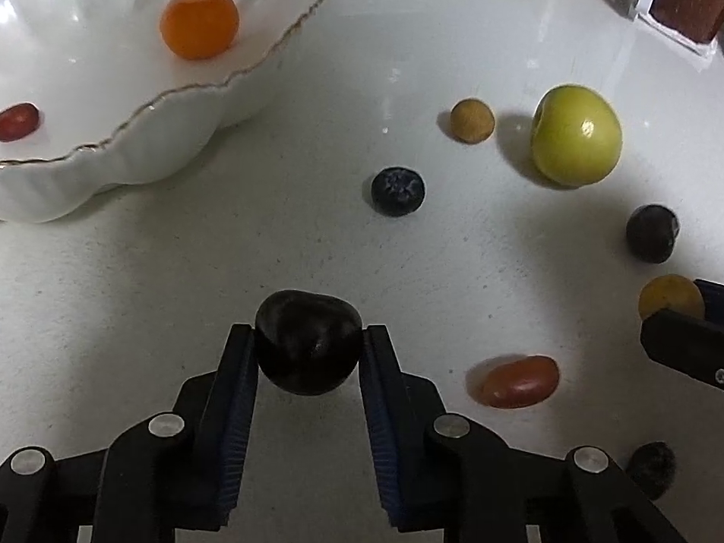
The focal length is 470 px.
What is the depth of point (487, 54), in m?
0.28
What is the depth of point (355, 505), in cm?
12.5
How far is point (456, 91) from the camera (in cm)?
25.3
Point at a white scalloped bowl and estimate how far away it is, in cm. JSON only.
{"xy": [61, 34], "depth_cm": 28.6}
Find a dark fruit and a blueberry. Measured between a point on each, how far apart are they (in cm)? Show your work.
Dark fruit: at (306, 336), depth ≈ 10.9 cm
Blueberry: at (399, 192), depth ≈ 18.8 cm
Gap across the image ≈ 5.4 cm
Depth gap = 18.8 - 10.9 = 7.9 cm
Distance = √(gap across the image² + depth gap²) = √(5.4² + 7.9²) = 9.6 cm
